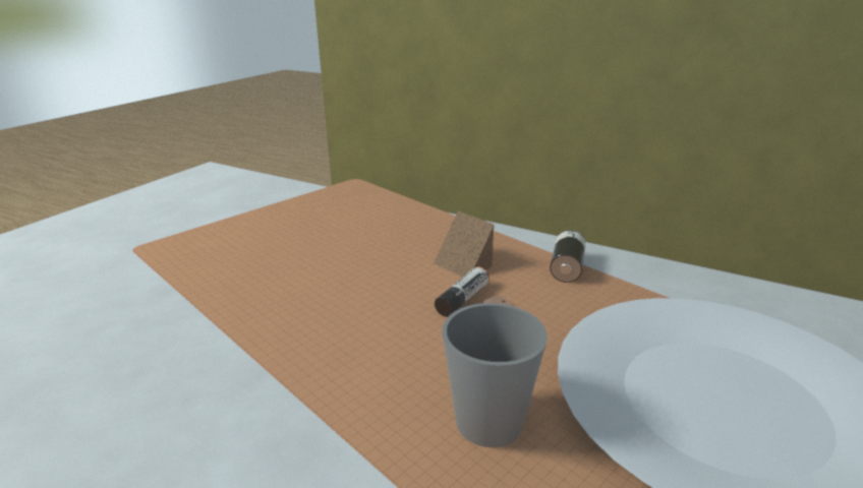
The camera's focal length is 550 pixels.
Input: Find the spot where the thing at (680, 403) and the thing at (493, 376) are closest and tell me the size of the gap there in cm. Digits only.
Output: 2.8
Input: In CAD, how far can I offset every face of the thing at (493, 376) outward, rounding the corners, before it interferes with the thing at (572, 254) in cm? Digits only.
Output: 18.7
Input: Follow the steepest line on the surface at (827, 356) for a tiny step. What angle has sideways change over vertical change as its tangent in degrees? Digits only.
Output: 78
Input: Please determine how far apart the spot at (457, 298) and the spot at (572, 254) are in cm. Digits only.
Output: 13.3
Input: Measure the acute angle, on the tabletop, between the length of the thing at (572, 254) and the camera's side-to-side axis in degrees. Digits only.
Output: 73
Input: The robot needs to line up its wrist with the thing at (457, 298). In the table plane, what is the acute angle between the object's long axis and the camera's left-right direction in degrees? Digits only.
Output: 56
